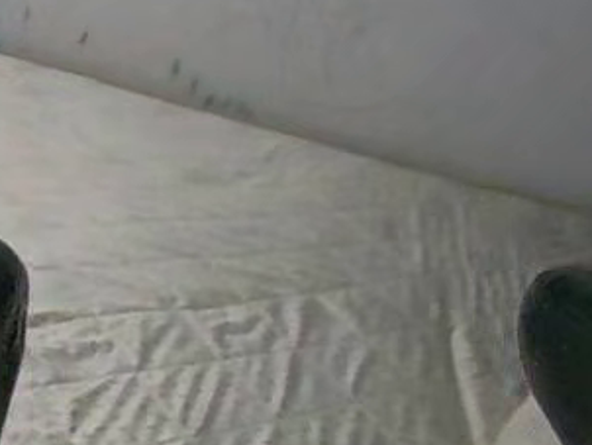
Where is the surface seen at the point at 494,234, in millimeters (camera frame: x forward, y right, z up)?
(1201, 290, -17)

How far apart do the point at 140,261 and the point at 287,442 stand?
301 mm

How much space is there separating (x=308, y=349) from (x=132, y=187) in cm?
37.6

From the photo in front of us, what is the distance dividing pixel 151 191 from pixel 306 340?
0.343 meters

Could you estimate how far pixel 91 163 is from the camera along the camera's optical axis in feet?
3.581

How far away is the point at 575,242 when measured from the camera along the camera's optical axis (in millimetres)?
1244

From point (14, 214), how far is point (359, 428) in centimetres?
47.1

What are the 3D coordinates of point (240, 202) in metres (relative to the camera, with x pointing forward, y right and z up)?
(1.095, -0.076, 0.027)

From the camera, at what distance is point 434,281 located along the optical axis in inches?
40.25

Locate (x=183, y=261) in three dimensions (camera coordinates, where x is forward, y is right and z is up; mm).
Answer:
(917, -130, -45)

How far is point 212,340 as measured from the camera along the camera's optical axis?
0.795 meters

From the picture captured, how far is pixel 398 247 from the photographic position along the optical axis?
108.6 centimetres

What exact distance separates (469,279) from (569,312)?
97.8 centimetres

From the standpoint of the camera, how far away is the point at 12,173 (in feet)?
3.312

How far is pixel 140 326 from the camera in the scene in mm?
785

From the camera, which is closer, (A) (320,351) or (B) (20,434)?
(B) (20,434)

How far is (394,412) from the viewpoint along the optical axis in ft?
2.515

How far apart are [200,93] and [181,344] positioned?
72.2 cm

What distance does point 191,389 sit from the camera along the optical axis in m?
0.718
